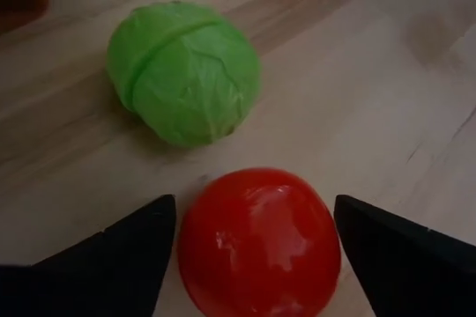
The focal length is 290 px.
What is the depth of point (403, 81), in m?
0.182
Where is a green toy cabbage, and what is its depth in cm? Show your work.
Pixel: (184, 71)
Edge pixels: (125, 19), (241, 121)
Size in pixels = sqrt((241 - 125)**2 + (121 - 19)**2) = 154 px
Actual size ~ 5.0 cm
Depth = focal length * actual size / size in pixels = 290 * 5.0 / 154 = 9.4 cm
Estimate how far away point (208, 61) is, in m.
0.091
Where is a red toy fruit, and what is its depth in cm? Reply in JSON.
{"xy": [260, 239], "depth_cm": 8.1}
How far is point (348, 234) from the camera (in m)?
0.096
